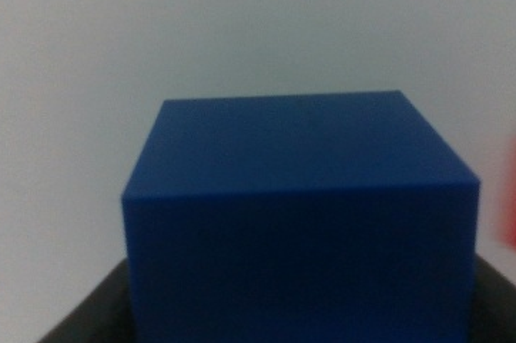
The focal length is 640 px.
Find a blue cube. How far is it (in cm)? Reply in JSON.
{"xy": [301, 194], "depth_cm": 10.1}
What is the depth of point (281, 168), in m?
0.112
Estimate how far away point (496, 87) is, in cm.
28.8
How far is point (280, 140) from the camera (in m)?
0.133
